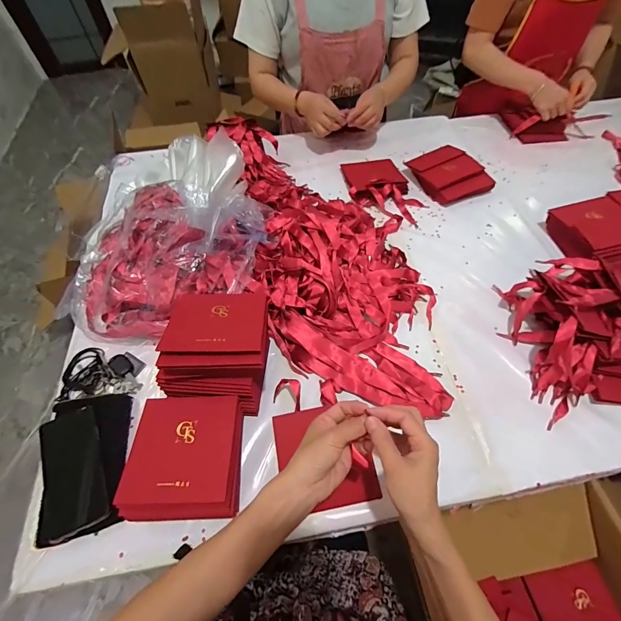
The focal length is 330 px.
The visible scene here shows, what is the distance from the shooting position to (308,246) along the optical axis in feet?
1.992

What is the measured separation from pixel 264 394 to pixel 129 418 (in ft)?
0.724

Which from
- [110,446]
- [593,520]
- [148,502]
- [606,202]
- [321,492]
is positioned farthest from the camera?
[606,202]

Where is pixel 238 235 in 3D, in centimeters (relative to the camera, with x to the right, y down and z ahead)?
(-14.0, -14.5, 64.2)

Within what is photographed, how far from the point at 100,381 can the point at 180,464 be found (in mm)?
238

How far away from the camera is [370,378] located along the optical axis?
54.5 centimetres

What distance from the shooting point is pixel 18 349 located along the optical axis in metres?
1.519

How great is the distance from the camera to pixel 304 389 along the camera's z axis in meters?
0.558

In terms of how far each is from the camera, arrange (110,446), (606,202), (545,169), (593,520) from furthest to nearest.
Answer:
(545,169) > (606,202) > (593,520) > (110,446)

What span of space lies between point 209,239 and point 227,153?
20.0 cm

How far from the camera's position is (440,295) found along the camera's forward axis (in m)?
0.657

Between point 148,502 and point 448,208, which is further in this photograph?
point 448,208

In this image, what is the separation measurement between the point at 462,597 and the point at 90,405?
1.822ft

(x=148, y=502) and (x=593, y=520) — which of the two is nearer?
(x=148, y=502)

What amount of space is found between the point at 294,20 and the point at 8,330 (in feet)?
5.924

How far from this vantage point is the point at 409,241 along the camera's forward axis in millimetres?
739

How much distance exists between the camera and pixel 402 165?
87.0 centimetres

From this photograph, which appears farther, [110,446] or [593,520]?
[593,520]

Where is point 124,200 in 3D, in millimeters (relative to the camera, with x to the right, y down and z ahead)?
(-386, -228, 686)

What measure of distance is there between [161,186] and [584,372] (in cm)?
81.1

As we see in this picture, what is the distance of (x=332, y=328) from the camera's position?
1.946 feet

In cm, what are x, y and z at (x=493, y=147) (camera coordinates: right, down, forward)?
(50.9, -45.4, 92.0)

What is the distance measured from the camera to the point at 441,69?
1914 millimetres
